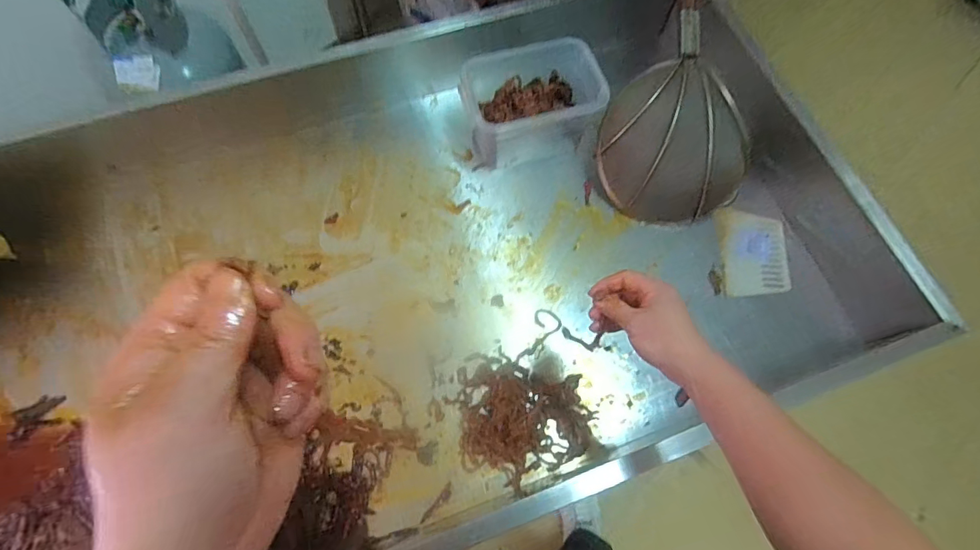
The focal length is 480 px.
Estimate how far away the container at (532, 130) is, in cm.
86.7
